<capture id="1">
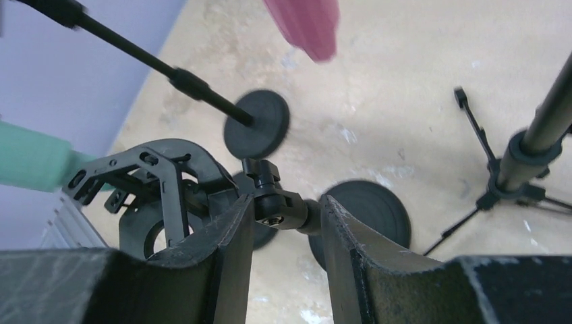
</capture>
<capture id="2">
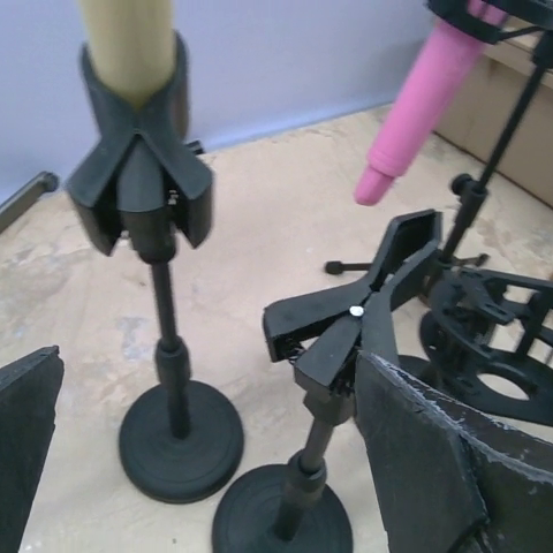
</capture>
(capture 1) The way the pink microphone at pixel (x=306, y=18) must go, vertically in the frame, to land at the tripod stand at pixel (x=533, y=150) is down.
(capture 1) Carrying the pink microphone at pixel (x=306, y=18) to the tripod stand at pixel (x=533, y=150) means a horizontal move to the right in the frame.
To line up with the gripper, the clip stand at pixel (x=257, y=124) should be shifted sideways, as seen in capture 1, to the right.
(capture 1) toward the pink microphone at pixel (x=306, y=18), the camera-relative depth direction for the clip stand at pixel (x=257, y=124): closer
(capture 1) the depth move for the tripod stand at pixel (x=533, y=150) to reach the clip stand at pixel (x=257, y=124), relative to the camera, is farther
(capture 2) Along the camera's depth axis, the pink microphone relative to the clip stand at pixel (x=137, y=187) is farther.
